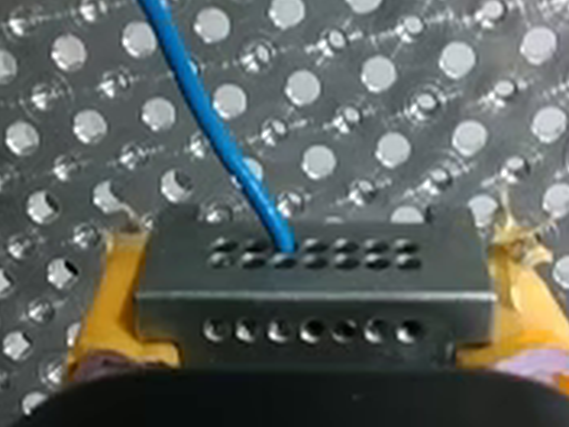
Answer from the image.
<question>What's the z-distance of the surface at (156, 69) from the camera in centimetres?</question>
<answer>25.6 centimeters</answer>
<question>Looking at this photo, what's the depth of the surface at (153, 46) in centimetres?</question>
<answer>25.6 centimeters</answer>
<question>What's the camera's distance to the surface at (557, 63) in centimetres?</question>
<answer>23.7 centimeters</answer>
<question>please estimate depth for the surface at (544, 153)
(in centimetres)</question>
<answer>24.4 centimeters</answer>
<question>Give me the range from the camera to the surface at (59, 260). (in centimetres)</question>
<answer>27.9 centimeters</answer>
